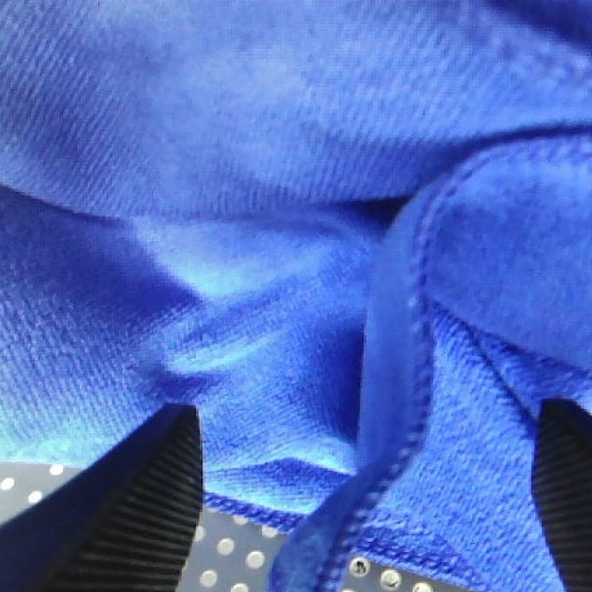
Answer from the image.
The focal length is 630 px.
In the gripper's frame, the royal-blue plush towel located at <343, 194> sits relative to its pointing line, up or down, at 1.9 in up.
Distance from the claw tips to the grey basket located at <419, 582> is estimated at 3.9 in.
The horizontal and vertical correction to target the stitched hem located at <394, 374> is 0.2 in right and 0.9 in up.
